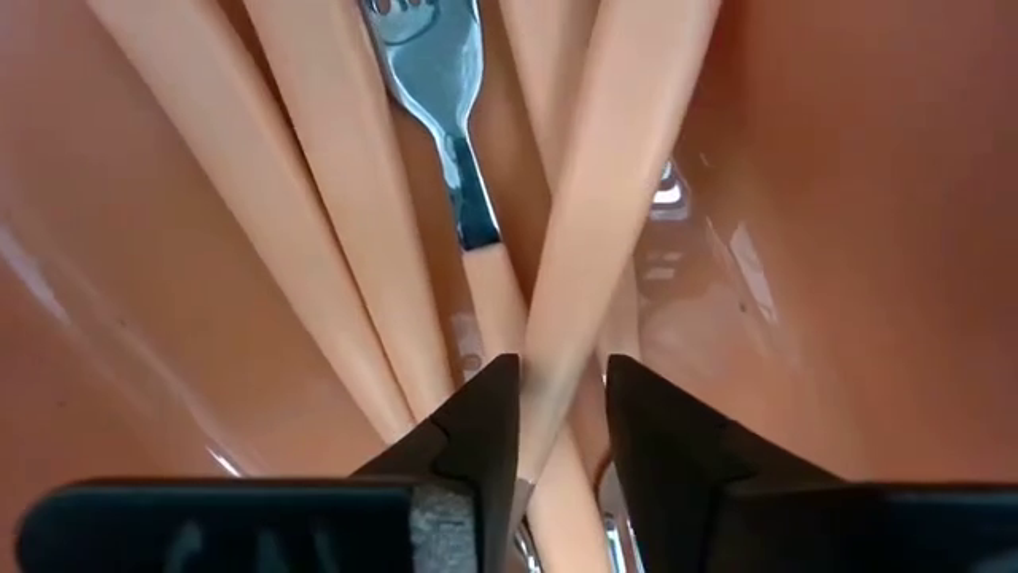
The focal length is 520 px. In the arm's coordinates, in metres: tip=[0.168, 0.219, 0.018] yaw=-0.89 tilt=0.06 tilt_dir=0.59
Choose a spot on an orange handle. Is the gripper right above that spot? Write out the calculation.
Orange handle: pixel (555, 374)
Spot straight below the gripper: (564, 372)
Error right in the image ≈ -0.001 m
Error up in the image ≈ 0.000 m
Image right, in the arm's axes = (cos(yaw), sin(yaw)) = (cos(-0.89), sin(-0.89)) = (0.629, -0.777)
Image up, in the arm's axes = (-sin(yaw), cos(yaw)) = (0.777, 0.629)
Move = error right * image right + error up * image up = -0.001 * (0.629, -0.777) + 0.000 * (0.777, 0.629) = (-0.001, 0.001) m
Goal = tip + move = (0.168, 0.219) + (-0.001, 0.001) = (0.167, 0.220) m
Length of the move = sqrt((-0.001)^2 + 0.001^2) = 0.001 m
Lined up (within 0.02 m)? 0.001 < 0.02, so yes
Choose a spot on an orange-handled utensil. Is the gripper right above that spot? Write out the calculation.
Orange-handled utensil: pixel (613, 207)
Spot straight below the gripper: (564, 372)
Error right in the image ≈ 0.008 m
Error up in the image ≈ 0.036 m
Image right, in the arm's axes = (cos(yaw), sin(yaw)) = (cos(-0.89), sin(-0.89)) = (0.629, -0.777)
Image up, in the arm's axes = (-sin(yaw), cos(yaw)) = (0.777, 0.629)
Move = error right * image right + error up * image up = 0.008 * (0.629, -0.777) + 0.036 * (0.777, 0.629) = (0.033, 0.016) m
Goal = tip + move = (0.168, 0.219) + (0.033, 0.016) = (0.201, 0.235) m
Length of the move = sqrt(0.033^2 + 0.016^2) = 0.037 m
Lined up (within 0.02 m)? 0.037 >= 0.02, so no
